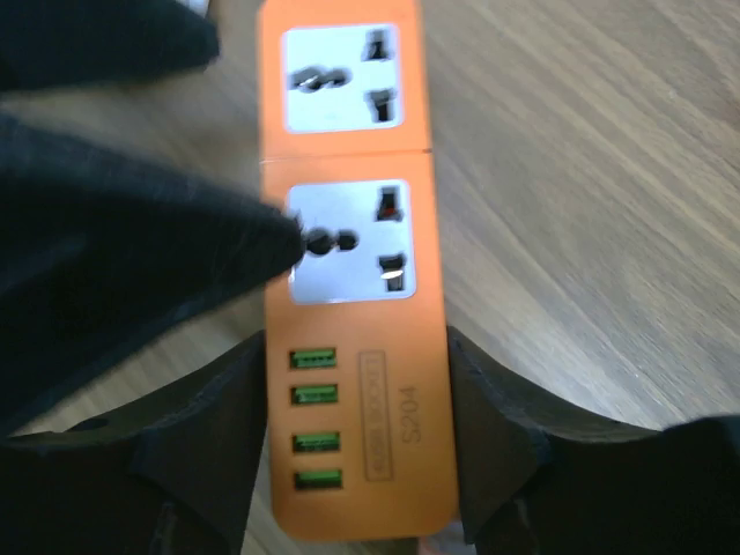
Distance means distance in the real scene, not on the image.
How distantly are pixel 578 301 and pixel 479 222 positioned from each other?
0.140 ft

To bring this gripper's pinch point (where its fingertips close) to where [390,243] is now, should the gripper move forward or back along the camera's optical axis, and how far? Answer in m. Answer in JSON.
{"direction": "back", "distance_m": 0.020}

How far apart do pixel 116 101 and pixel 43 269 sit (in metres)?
0.14

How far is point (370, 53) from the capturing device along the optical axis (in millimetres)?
134

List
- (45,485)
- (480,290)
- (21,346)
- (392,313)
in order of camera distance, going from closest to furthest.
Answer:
(45,485), (21,346), (392,313), (480,290)

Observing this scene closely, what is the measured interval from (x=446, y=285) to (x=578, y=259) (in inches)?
1.79

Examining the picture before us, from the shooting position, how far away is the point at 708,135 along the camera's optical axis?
0.15 meters

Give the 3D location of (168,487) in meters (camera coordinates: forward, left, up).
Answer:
(0.073, 0.033, -0.033)

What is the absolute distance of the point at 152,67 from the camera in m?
0.14

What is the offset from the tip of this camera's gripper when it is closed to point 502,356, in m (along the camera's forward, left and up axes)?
(0.006, -0.049, -0.006)

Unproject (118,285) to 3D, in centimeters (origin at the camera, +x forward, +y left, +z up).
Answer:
(7.0, 3.9, -0.1)

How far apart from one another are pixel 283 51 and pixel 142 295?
0.09m

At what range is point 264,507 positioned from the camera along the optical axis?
158 millimetres

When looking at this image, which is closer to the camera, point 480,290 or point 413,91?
point 413,91

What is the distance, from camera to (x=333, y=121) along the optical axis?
5.23 inches

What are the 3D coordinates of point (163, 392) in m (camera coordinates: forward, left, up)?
(0.094, 0.043, -0.023)

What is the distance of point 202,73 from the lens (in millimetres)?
174

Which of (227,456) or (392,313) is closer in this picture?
(227,456)

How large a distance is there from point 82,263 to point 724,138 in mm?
190

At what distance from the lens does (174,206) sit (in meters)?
0.07

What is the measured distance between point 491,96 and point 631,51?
0.05m

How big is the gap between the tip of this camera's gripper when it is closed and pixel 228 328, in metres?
0.05

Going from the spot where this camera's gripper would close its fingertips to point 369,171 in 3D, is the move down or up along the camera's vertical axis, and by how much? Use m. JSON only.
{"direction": "up", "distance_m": 0.051}

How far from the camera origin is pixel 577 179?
15.7cm

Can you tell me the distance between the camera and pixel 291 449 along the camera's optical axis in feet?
0.41

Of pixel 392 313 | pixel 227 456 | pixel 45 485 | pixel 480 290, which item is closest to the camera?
pixel 45 485
